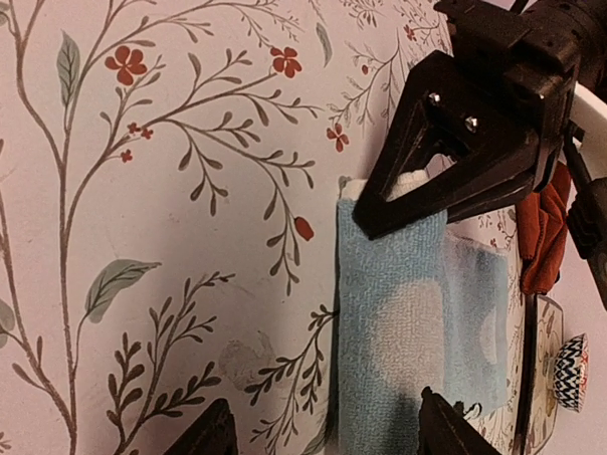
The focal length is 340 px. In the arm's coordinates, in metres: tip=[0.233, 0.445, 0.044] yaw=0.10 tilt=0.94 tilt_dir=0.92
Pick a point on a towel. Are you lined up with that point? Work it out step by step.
Towel: at (423, 291)
Where the gripper would land if lowered straight down: (263, 392)
Gap right in the picture ~ 0.050 m
Gap up in the picture ~ 0.037 m
Picture right, in the arm's axes = (cos(yaw), sin(yaw)) = (cos(0.10), sin(0.10)) = (0.995, 0.100)
Picture up, in the arm's axes = (-sin(yaw), cos(yaw)) = (-0.100, 0.995)
Move = gap right * picture right + gap up * picture up = 0.050 * (0.995, 0.100) + 0.037 * (-0.100, 0.995) = (0.046, 0.042) m
Target = tip + move = (0.233, 0.445) + (0.046, 0.042) = (0.279, 0.487) m
Length of the move = sqrt(0.046**2 + 0.042**2) = 0.062 m
Lined up (within 0.02 m)? 0.062 >= 0.02, so no
